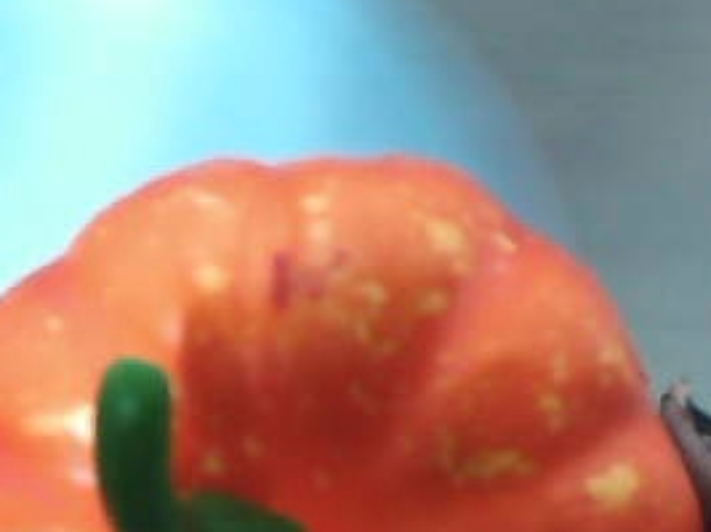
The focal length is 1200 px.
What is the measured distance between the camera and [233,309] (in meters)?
0.102

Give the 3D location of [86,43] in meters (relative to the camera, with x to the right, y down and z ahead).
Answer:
(-0.060, -0.050, 0.265)

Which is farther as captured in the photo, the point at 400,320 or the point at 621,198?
the point at 621,198

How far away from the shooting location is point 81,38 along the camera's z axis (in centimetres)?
26.5

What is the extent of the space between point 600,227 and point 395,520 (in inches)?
7.73

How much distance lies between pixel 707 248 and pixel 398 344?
208mm

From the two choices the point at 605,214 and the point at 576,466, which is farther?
the point at 605,214

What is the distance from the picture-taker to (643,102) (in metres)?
0.293

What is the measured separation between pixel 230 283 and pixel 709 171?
216 mm

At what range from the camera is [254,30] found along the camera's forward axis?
0.879 feet

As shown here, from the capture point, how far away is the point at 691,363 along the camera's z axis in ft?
0.951

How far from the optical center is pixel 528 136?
0.287 meters

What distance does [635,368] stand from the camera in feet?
0.373

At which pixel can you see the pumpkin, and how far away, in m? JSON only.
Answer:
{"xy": [302, 485], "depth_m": 0.102}

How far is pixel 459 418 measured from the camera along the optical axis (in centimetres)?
10.2

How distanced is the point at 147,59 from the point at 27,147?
33 mm

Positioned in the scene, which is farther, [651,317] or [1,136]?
[651,317]

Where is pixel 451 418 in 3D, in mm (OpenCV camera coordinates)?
(8, 13, 102)
